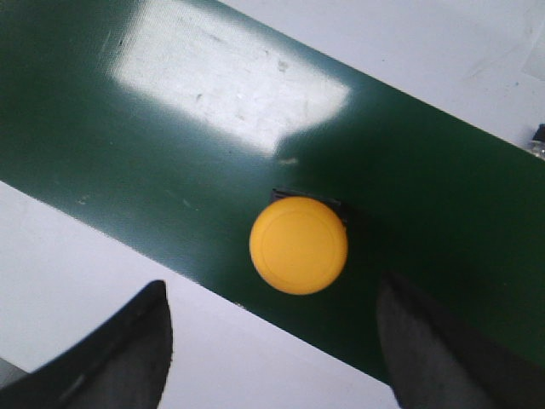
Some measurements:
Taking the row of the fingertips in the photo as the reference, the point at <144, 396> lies below it.
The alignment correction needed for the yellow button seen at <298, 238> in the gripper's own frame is 7mm to the right and 5mm up.
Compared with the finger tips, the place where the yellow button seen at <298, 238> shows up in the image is higher.
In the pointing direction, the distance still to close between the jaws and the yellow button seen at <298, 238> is 34mm.
